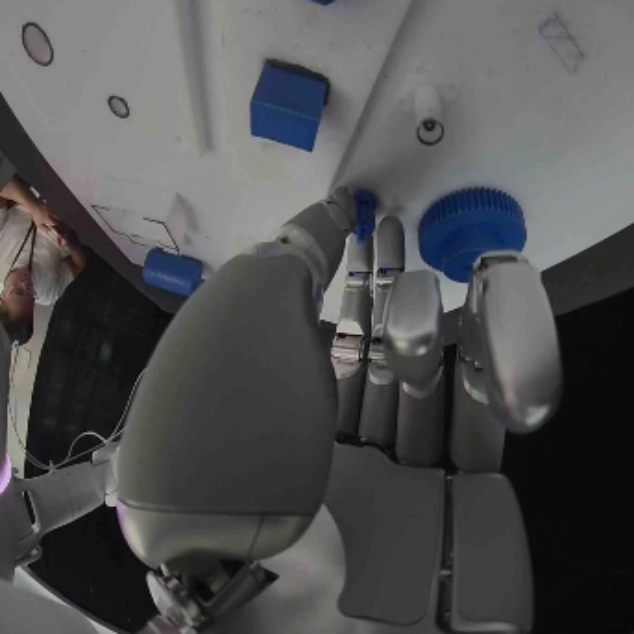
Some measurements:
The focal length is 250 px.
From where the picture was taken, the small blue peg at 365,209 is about 11 cm away.
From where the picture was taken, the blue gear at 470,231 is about 10 cm away.
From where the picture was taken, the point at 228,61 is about 6 cm away.
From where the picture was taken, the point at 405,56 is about 6 cm away.
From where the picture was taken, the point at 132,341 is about 132 cm away.
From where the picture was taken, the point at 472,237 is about 10 cm away.
